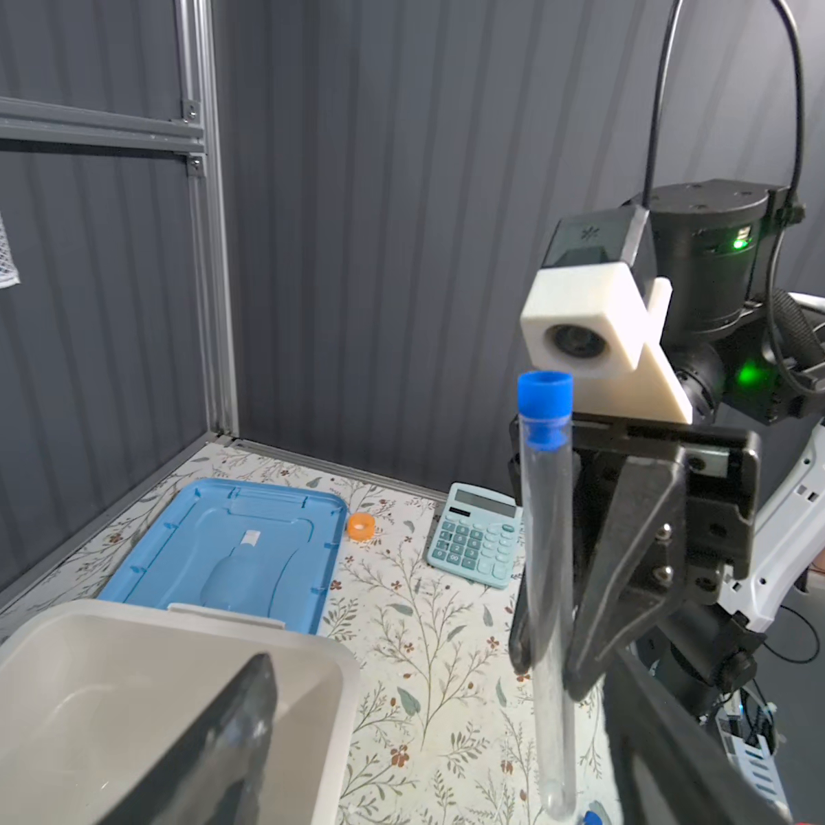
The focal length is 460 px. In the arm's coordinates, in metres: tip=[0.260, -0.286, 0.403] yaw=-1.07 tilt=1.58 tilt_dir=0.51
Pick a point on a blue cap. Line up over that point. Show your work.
Blue cap: at (545, 397)
Where the gripper would land: below the picture
Gap right in the picture ≈ 0.027 m
Gap up in the picture ≈ 0.054 m
Picture right, in the arm's axes = (cos(yaw), sin(yaw)) = (cos(-1.07), sin(-1.07)) = (0.480, -0.877)
Picture up, in the arm's axes = (-sin(yaw), cos(yaw)) = (0.877, 0.480)
Move = gap right * picture right + gap up * picture up = 0.027 * (0.480, -0.877) + 0.054 * (0.877, 0.480) = (0.060, 0.002) m
Goal = tip + move = (0.260, -0.286) + (0.060, 0.002) = (0.320, -0.284) m
Distance to move = sqrt(0.060^2 + 0.002^2) = 0.060 m
Lined up before moving (within 0.02 m)? 0.060 >= 0.02, so no
